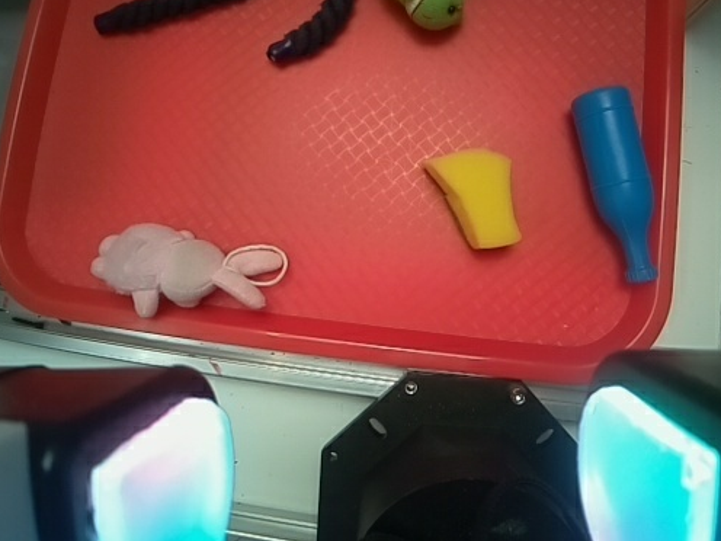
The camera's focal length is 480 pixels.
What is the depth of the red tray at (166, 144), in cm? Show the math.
Physical span ≈ 43.0 cm
Edge pixels: (16, 72), (678, 149)
Span in the image = √((678 − 16)² + (149 − 72)²) = 666 px
Depth = focal length × physical span ÷ span in the image = 480 × 43.0 ÷ 666 = 31.0 cm
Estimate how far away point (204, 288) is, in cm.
28.0
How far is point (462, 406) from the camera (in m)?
0.263
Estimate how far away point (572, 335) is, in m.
0.291
